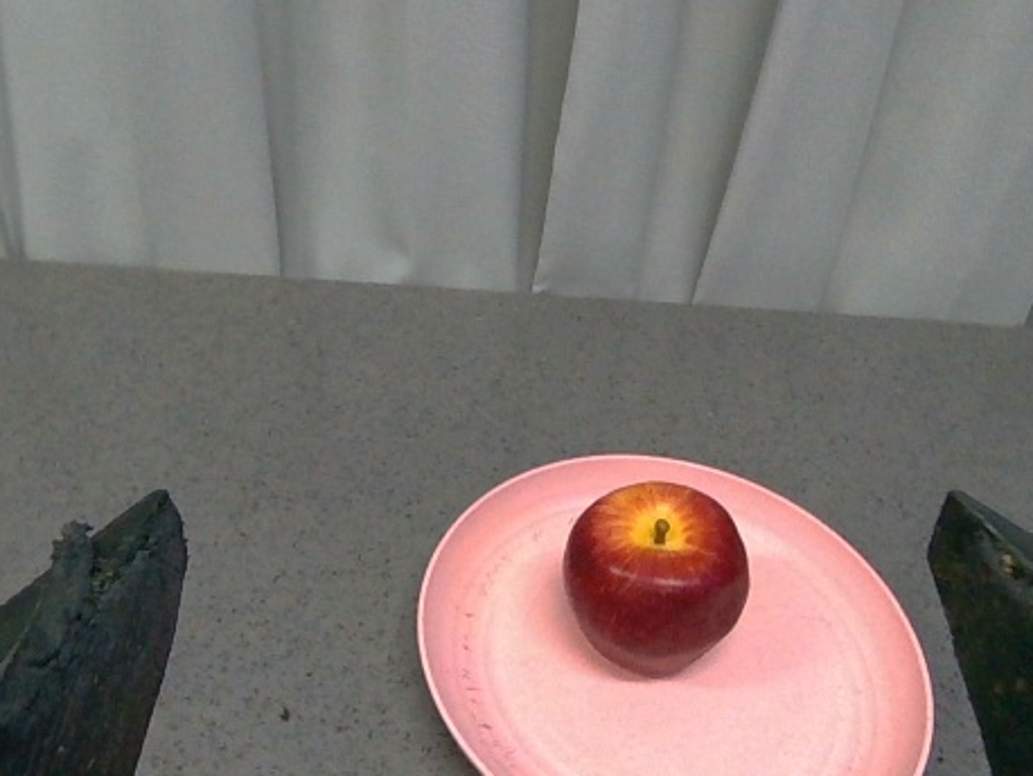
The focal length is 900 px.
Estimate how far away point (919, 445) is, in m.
0.57
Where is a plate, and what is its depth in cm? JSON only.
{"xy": [765, 761], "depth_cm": 37.4}
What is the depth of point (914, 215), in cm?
66.4
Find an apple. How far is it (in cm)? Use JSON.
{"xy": [655, 558], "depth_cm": 37.5}
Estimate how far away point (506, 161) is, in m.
0.65
